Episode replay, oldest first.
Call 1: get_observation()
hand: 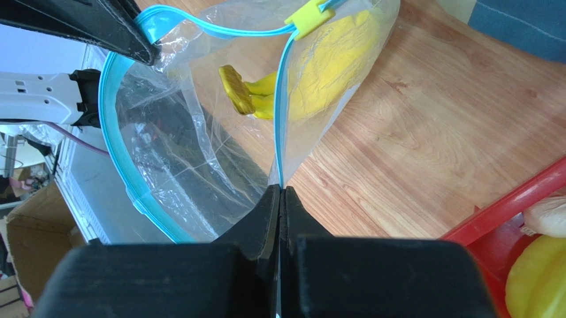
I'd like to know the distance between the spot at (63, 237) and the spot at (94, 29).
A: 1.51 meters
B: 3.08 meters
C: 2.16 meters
A
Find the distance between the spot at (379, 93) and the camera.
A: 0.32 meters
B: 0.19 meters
A
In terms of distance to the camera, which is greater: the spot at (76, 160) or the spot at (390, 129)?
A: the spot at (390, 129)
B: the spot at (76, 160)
B
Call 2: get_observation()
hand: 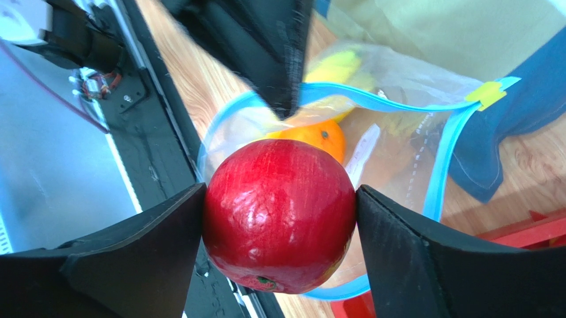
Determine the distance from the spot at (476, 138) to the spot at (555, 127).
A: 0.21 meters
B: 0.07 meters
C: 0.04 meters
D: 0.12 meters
D
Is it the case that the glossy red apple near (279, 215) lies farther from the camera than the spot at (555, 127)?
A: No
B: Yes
A
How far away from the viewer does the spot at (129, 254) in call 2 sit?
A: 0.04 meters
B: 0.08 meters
B
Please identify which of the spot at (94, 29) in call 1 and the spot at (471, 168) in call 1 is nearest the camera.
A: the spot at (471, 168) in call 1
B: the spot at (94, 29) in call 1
B
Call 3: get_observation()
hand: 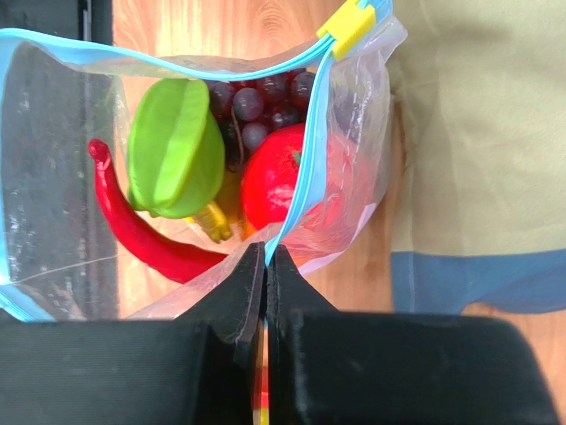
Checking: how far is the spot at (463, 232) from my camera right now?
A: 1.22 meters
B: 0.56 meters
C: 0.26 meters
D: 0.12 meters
C
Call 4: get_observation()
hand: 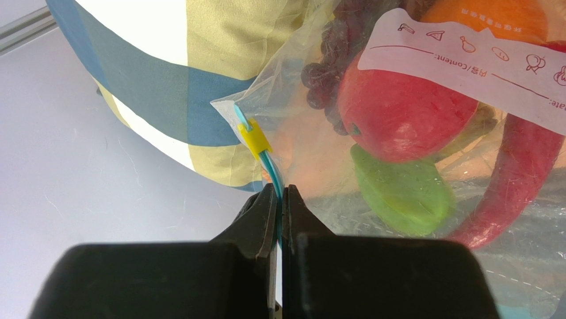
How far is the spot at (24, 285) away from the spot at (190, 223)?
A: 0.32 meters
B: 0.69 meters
A
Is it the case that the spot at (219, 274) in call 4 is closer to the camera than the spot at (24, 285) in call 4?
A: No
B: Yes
B
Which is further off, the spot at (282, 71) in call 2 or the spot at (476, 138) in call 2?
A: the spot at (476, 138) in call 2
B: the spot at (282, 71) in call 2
A
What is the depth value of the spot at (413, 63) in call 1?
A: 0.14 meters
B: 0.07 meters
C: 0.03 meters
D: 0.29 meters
D
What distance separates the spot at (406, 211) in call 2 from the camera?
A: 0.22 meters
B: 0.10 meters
B
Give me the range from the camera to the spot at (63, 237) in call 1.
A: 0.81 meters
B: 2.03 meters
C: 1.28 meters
C
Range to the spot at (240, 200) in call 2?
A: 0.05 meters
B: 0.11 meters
B
